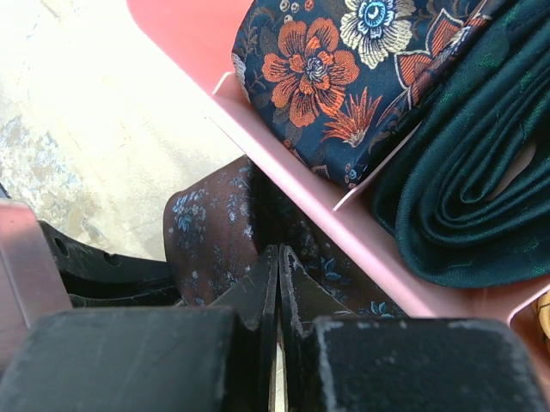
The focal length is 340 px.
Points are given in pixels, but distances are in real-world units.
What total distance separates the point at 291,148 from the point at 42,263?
90 millimetres

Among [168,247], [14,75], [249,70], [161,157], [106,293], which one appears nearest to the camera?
[249,70]

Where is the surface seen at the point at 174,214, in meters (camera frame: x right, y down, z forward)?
(-0.055, 0.001, 0.174)

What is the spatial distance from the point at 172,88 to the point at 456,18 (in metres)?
0.18

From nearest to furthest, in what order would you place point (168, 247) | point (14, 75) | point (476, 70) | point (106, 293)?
point (476, 70) → point (106, 293) → point (168, 247) → point (14, 75)

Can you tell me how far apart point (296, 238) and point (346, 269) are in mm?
34

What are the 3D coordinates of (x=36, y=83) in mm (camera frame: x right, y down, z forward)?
(-202, -105, 274)

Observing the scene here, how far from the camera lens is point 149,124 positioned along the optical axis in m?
0.23

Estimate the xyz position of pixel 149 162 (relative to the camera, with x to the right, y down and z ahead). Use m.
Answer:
(-0.094, -0.035, 0.238)

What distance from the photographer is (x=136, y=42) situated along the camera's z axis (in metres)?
0.23

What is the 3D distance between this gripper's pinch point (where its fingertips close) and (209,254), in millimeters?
34

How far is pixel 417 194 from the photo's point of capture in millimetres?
104

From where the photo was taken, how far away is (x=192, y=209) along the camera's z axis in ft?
0.54

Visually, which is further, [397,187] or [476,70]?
[397,187]

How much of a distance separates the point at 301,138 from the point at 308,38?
0.03 metres

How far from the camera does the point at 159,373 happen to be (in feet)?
0.10

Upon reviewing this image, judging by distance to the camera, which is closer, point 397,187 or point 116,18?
point 397,187

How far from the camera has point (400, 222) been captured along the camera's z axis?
0.10 m

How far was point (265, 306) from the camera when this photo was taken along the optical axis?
0.08 meters

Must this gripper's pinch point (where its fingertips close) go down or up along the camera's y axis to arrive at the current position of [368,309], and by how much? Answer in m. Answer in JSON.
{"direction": "down", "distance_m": 0.036}

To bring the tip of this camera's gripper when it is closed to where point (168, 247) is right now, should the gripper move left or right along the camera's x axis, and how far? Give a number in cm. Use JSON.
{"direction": "left", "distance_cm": 5.8}

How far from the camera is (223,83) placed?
11.9 centimetres

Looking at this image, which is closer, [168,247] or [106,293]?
[106,293]

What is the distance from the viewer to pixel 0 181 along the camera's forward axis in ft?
1.02

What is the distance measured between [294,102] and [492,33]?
59 millimetres

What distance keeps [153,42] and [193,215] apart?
0.08 metres

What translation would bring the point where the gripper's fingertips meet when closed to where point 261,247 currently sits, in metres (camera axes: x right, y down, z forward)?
(-0.007, -0.003, -0.007)
